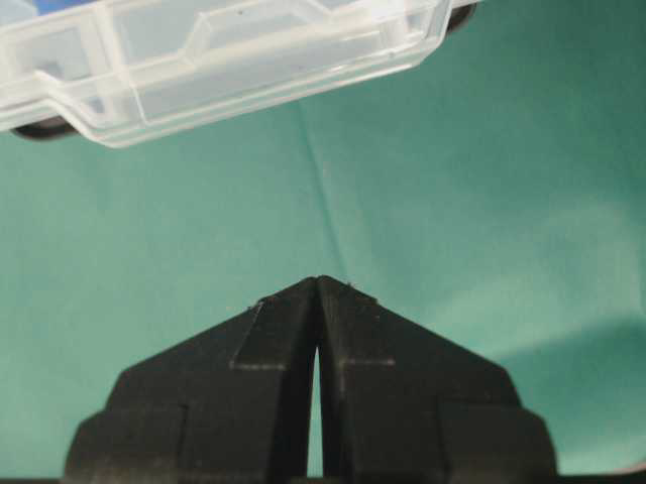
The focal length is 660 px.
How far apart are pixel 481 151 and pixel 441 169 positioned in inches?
0.87

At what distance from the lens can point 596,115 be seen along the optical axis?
32.7 cm

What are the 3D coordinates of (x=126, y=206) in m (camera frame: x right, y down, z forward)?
(-0.092, -0.022, 0.315)

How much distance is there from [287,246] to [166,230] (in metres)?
0.060

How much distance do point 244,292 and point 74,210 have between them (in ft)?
0.299

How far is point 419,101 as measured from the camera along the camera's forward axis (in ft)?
1.047

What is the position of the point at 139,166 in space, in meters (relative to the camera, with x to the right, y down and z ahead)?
(-0.085, -0.040, 0.311)

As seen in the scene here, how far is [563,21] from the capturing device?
12.47 inches

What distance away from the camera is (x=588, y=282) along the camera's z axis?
0.349 meters

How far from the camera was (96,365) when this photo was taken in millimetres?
337

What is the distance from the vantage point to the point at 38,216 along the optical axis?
1.017 ft

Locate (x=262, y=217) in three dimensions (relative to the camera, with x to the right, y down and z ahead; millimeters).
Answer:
(-28, -17, 325)

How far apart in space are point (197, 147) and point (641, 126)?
221mm

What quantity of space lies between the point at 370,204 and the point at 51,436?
0.681ft

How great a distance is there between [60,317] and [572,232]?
26.5 cm

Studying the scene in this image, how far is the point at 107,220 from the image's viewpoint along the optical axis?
315 mm

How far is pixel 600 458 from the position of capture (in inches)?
14.81

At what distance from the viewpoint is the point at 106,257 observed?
32.0cm
